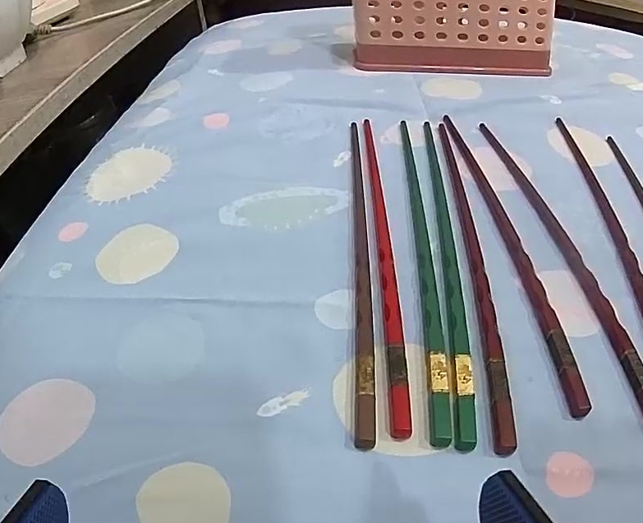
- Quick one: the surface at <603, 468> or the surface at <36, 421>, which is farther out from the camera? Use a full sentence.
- In this photo, of the surface at <36, 421> and the surface at <603, 468>, the more distant one is the surface at <36, 421>.
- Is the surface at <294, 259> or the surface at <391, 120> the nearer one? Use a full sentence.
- Of the two, the surface at <294, 259> and the surface at <391, 120>, the one nearest the camera is the surface at <294, 259>.
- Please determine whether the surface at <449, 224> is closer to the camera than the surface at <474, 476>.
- no
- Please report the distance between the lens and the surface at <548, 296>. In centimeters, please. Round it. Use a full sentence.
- Looking through the camera, the surface at <548, 296> is about 22 cm away.
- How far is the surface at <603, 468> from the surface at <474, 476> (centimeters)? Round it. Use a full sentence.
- The distance separating the surface at <603, 468> and the surface at <474, 476> is roughly 5 cm.
